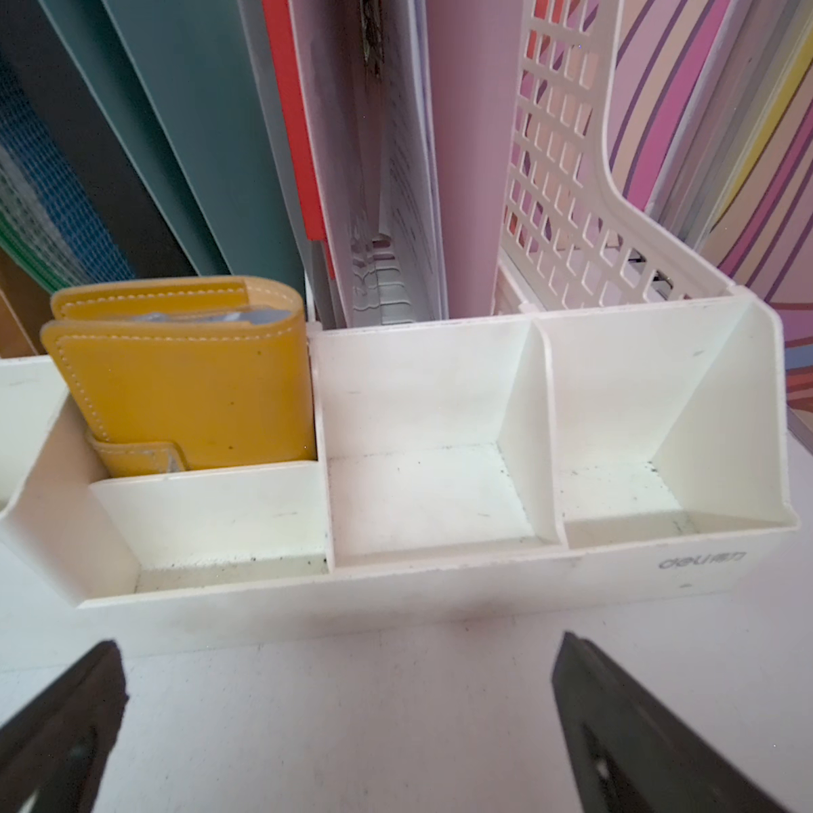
The lateral offset of the yellow wallet at column 190, row 393 from the gripper fingertips is 52mm left.
To be aimed dead at the yellow wallet at column 190, row 393, I should move in my camera view up.
The yellow wallet at column 190, row 393 lies ahead of the gripper tips, along the gripper axis, by 67mm.
